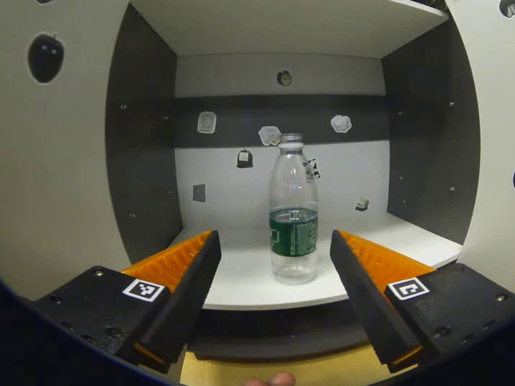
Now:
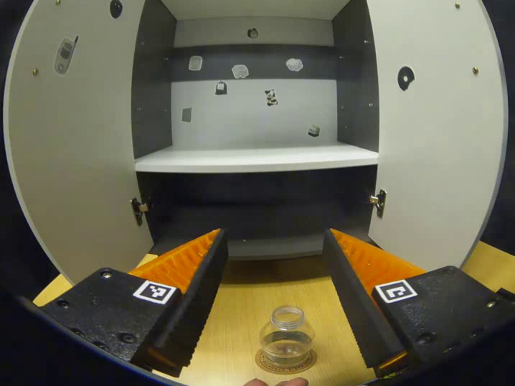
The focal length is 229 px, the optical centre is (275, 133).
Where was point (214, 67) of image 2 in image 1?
[233, 129]
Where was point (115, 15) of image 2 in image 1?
[44, 73]
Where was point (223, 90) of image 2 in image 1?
[247, 161]
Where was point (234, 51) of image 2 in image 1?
[259, 105]
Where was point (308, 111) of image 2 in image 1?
[356, 183]
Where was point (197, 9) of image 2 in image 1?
[206, 41]
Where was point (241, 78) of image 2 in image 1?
[271, 145]
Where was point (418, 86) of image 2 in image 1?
out of view
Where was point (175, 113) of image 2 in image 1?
[183, 191]
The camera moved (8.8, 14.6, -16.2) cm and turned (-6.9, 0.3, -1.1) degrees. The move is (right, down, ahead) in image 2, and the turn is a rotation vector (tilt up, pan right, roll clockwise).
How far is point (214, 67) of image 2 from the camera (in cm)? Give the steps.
Match in image 1: (233, 129)
Lens distortion: too large to triangulate
Depth ≈ 61.7 cm
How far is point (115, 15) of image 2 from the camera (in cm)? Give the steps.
Match in image 1: (44, 73)
Lens distortion: too large to triangulate
Depth ≈ 24.7 cm
